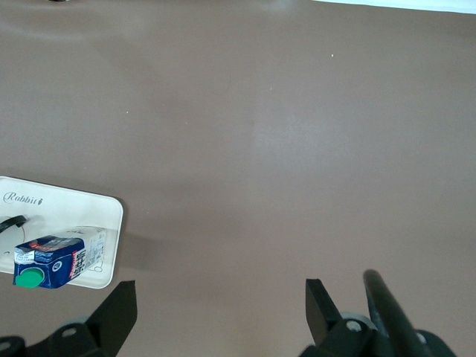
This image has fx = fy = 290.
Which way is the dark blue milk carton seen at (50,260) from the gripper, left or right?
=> Left
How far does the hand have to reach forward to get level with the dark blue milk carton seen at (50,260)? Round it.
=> 0.24 meters
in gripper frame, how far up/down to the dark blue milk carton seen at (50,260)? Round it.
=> Down 0.08 meters
